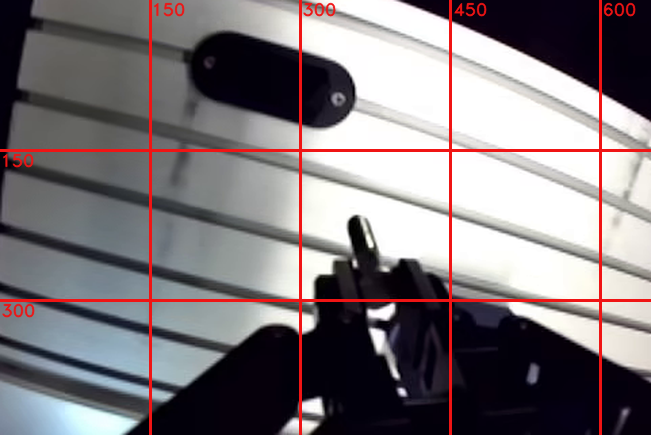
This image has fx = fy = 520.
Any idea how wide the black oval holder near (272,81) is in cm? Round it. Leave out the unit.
4
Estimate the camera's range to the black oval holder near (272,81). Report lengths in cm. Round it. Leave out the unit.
31
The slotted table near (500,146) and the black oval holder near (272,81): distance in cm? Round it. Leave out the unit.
17
